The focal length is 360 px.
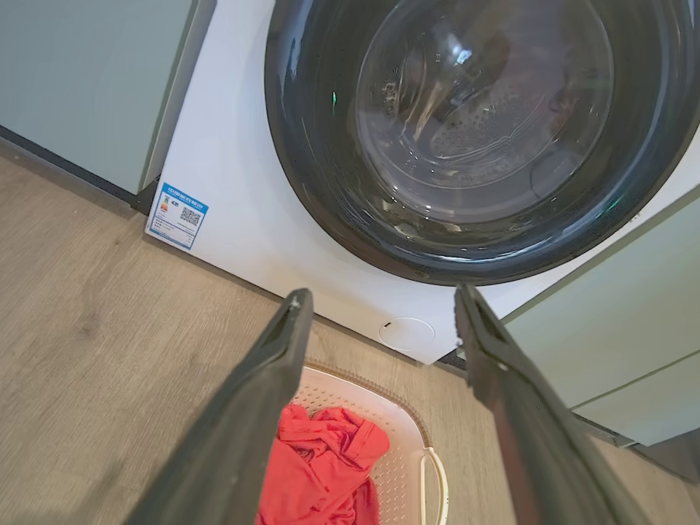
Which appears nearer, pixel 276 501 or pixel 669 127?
pixel 669 127

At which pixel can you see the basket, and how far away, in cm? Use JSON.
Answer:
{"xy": [395, 456], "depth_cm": 52.3}

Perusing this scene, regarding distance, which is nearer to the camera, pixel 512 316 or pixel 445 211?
pixel 445 211

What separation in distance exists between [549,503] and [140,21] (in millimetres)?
520

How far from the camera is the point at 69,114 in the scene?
0.490 meters

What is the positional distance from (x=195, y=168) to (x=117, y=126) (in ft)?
0.358

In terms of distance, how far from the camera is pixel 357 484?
495mm

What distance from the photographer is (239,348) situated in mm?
601

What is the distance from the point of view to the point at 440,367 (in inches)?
32.44

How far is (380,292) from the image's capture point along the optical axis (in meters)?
0.618

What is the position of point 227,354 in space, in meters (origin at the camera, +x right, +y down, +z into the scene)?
(-0.189, 0.143, 0.587)

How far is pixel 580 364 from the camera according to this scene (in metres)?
0.736

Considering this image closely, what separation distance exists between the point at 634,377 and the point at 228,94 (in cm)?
98.8

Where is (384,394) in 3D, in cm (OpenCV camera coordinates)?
(4.9, 18.4, 50.1)

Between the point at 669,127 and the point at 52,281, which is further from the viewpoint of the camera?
the point at 52,281

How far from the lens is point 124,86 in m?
0.450

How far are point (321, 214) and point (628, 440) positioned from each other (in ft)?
3.934

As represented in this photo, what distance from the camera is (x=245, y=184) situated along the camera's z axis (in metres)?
0.511
